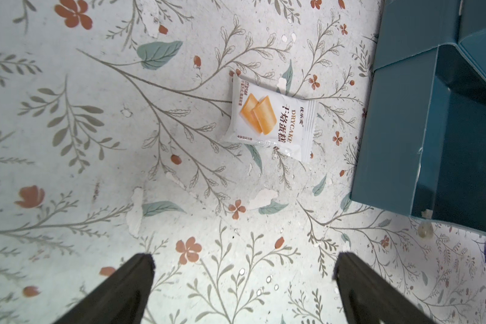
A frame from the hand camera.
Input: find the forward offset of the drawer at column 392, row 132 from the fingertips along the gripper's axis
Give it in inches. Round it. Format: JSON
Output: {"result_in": 5}
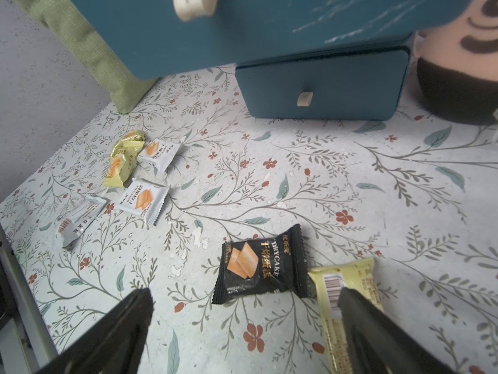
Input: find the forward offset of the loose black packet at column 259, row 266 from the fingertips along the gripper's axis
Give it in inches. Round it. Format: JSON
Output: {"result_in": 3}
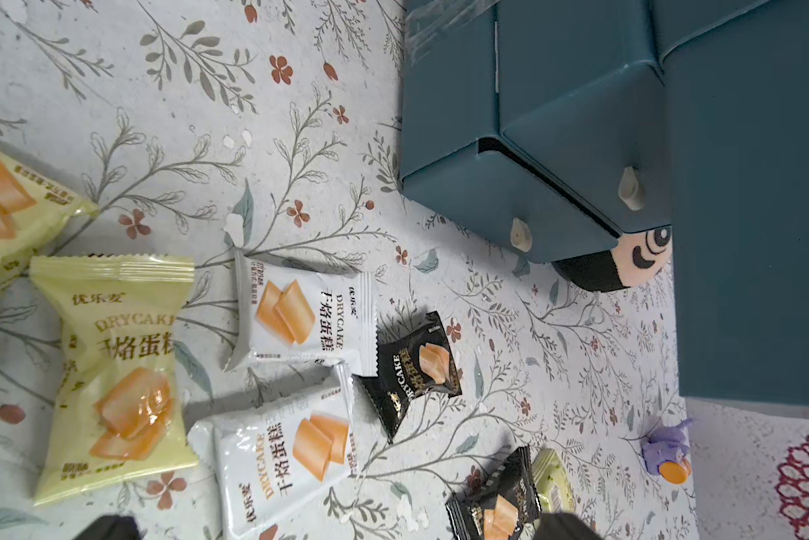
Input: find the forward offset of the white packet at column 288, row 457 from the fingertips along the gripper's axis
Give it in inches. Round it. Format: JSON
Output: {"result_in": 3}
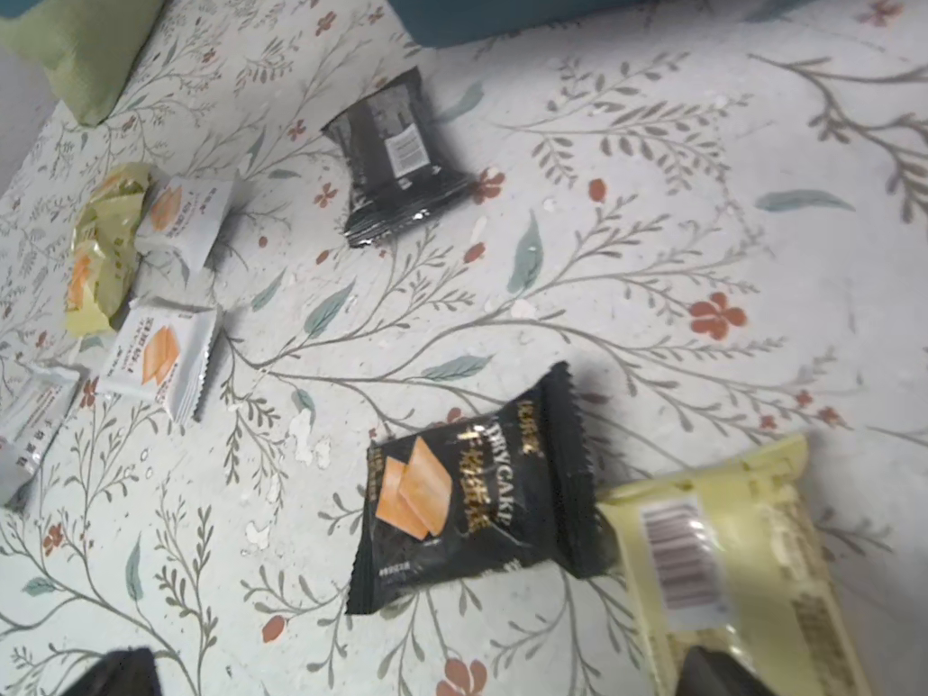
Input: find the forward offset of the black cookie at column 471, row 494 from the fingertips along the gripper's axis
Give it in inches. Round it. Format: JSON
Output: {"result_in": 3}
